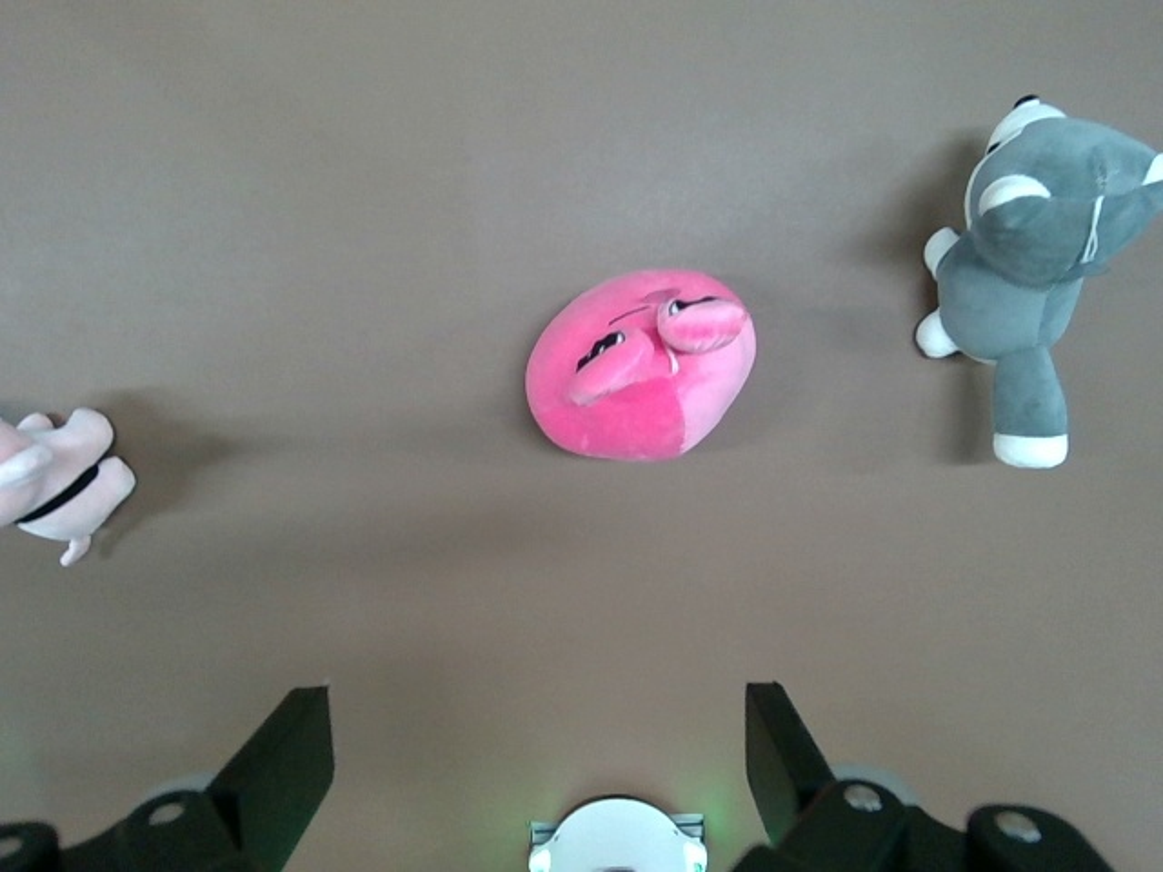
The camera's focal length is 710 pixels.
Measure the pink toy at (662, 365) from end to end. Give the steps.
Physical span ≈ 17.7 cm
Edge pixels: (529, 365), (751, 365)
Span in the image = 751 - 529 = 222 px
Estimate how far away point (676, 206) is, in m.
0.611
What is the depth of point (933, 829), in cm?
10.4
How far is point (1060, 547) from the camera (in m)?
0.669
